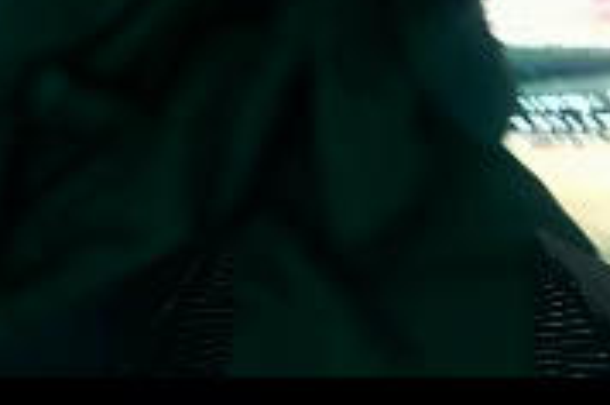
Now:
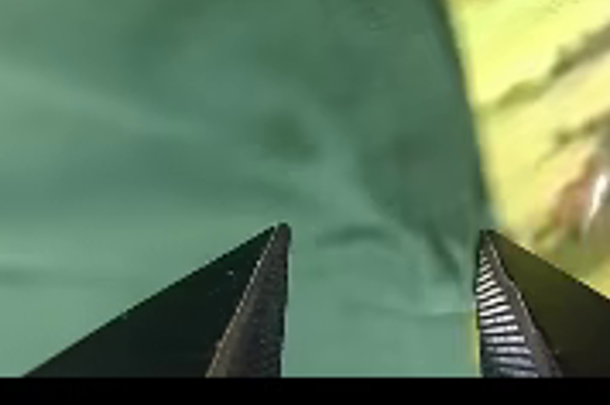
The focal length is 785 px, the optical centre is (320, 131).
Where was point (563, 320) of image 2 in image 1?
on the gripper
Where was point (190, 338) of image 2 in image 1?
on the gripper
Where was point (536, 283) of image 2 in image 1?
on the gripper
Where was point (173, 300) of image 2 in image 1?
on the gripper
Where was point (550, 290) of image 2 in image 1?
on the gripper
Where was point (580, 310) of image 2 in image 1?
on the gripper
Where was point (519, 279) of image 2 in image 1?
on the gripper
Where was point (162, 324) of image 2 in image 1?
on the gripper
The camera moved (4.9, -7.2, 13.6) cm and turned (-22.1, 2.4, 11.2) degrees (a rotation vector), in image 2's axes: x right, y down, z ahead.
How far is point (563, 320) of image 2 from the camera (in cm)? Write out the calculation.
Match in image 1: it moves with the camera, so can't triangulate
Depth ≈ 11.8 cm
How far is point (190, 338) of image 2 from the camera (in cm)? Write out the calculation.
Match in image 1: it moves with the camera, so can't triangulate
Depth ≈ 11.1 cm
